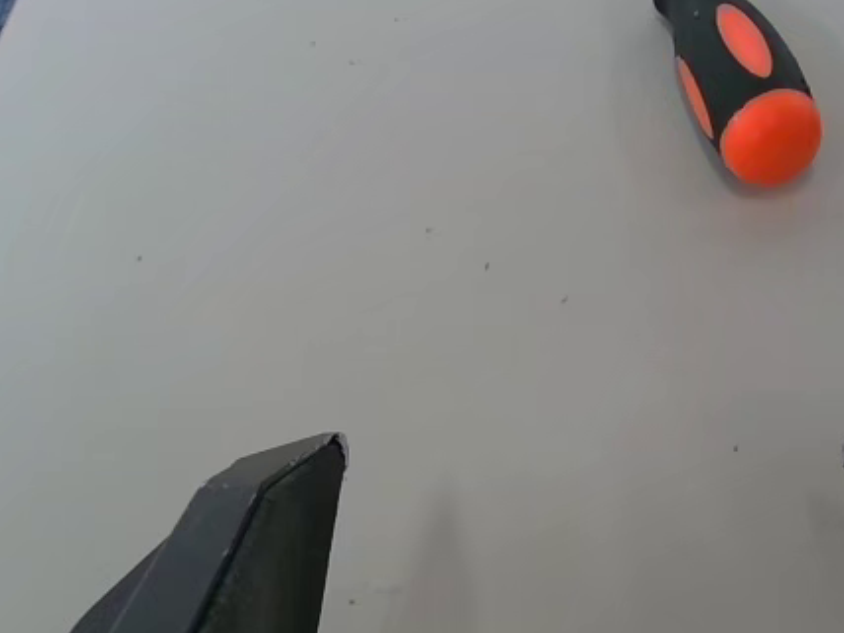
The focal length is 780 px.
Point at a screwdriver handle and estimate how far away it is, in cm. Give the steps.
Pixel: (754, 105)
Endpoints: (682, 86), (779, 37)
Size in pixels = sqrt((779 - 682)**2 + (86 - 37)**2) = 109 px
Real size ~ 2.3 cm
Distance from the camera = focal length * real size / size in pixels = 780 * 2.3 / 109 = 16.5 cm
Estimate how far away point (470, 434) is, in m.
0.153
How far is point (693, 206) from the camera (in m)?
0.172
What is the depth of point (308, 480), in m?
0.087
